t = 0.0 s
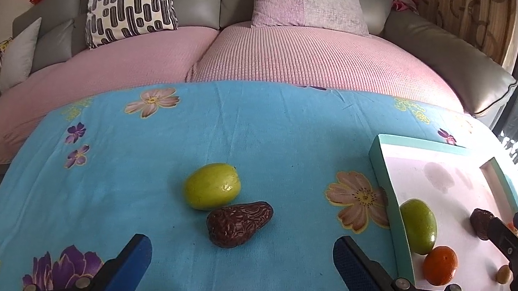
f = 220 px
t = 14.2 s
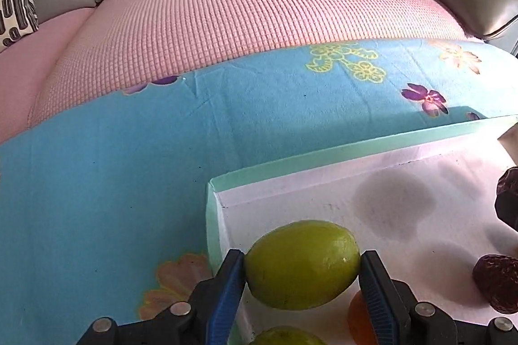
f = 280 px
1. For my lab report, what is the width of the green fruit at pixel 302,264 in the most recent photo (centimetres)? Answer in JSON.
{"value_cm": 4.7}
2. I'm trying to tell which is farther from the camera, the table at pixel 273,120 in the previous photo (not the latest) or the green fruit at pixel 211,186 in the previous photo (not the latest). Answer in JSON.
{"value": "table"}
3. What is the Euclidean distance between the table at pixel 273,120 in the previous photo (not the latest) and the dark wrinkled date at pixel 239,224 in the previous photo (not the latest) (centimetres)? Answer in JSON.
{"value_cm": 15.4}
